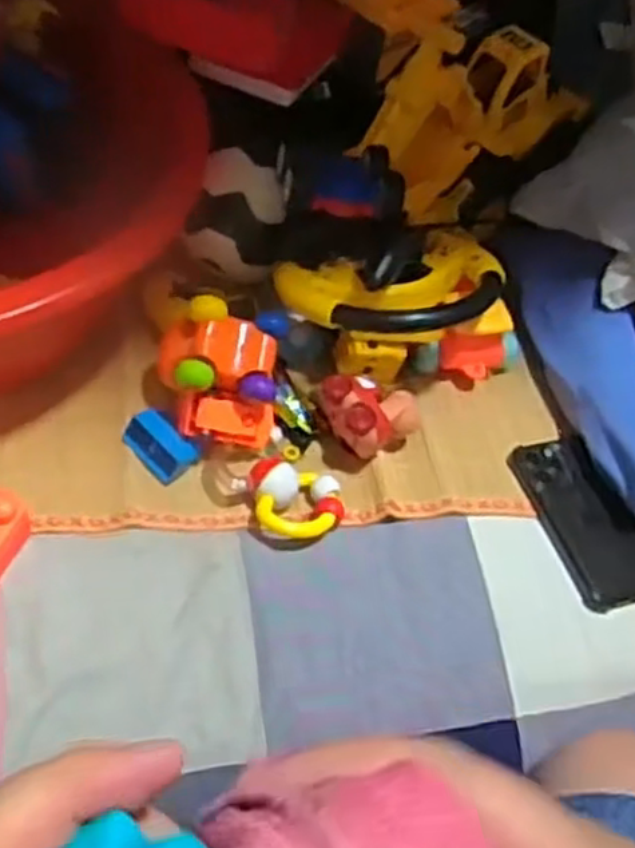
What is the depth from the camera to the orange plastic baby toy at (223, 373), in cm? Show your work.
Opposite edges: (214, 296), (214, 444)
Physical span parallel to the image plane ≈ 12.3 cm
Span in the image = 444 - 296 = 148 px
Focal length ≈ 880 px
Distance from the camera = focal length * physical span / span in the image = 880 * 12.3 / 148 = 73.1 cm
